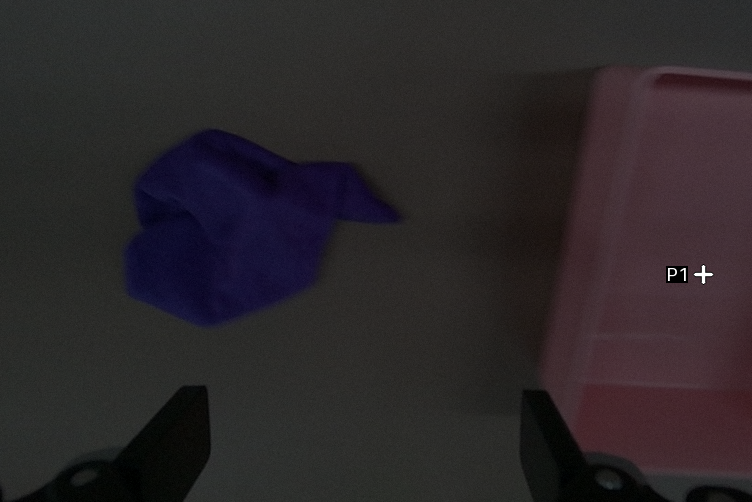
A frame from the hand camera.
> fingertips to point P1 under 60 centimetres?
yep
